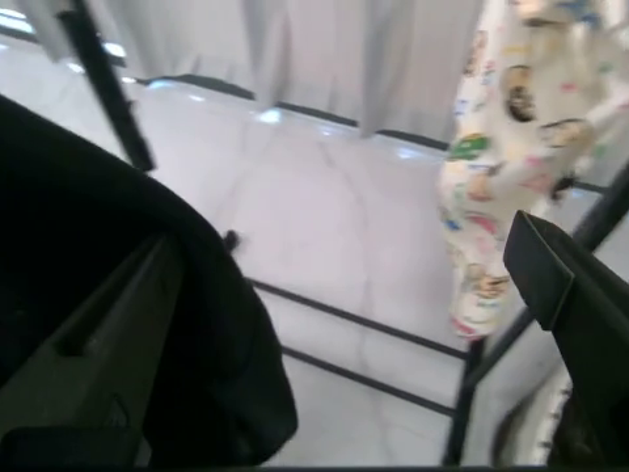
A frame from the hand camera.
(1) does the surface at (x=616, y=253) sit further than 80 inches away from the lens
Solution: no
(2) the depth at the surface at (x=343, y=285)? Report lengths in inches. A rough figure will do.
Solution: 46
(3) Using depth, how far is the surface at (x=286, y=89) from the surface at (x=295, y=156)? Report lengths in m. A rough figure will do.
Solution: 0.28
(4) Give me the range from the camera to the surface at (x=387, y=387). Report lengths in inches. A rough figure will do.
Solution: 39
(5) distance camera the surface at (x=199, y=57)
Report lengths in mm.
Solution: 1666
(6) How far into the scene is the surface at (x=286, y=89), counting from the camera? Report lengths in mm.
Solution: 1562
